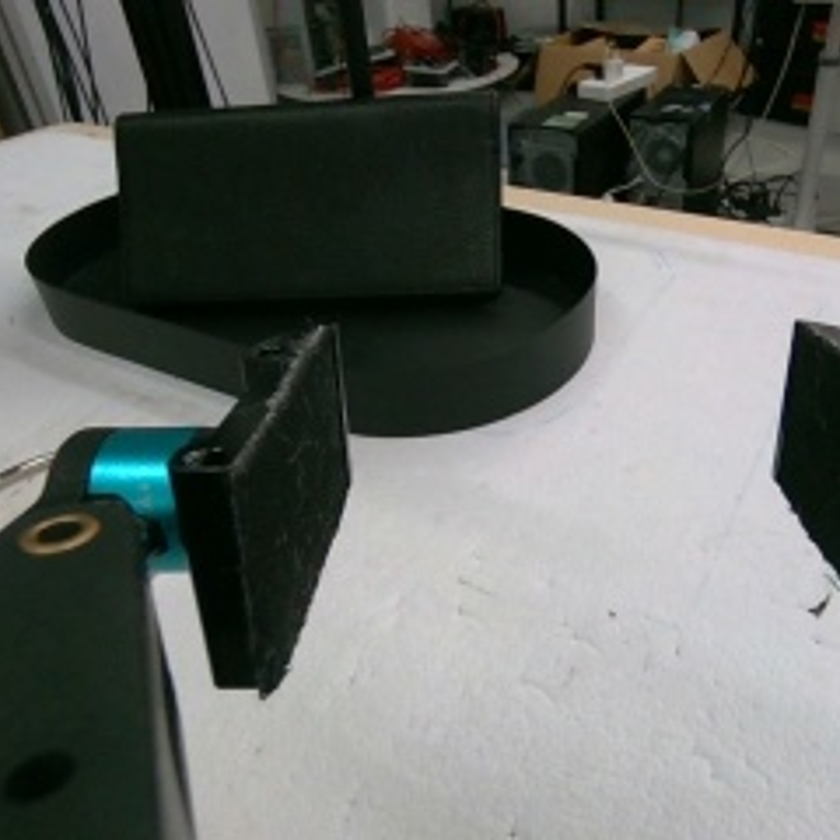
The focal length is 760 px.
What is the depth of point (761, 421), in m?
0.281
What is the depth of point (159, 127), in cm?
36.1
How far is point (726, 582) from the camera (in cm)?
22.1
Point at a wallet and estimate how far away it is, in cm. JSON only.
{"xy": [288, 201], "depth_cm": 35.7}
